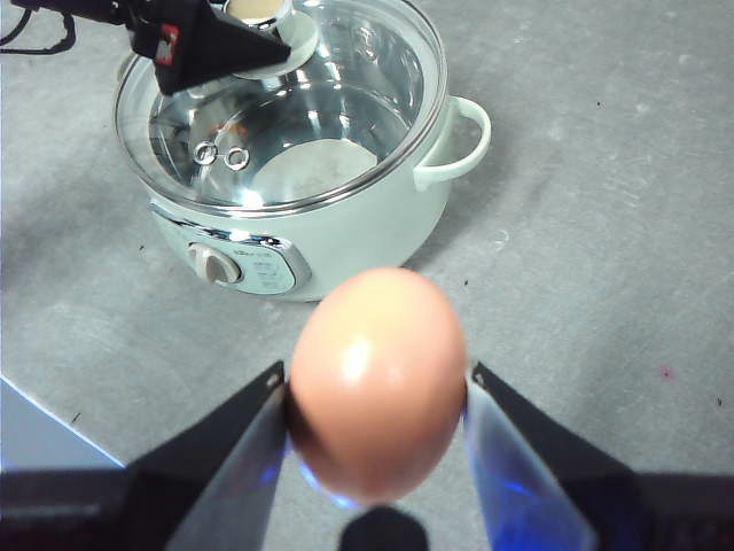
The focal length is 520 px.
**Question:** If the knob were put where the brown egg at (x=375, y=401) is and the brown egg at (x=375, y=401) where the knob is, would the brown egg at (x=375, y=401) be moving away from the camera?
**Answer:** yes

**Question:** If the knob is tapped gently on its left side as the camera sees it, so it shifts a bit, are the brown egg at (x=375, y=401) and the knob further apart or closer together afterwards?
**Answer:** closer together

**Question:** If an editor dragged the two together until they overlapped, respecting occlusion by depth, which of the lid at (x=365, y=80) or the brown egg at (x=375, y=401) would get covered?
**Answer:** the lid

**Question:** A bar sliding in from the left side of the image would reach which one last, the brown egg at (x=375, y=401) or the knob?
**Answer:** the brown egg

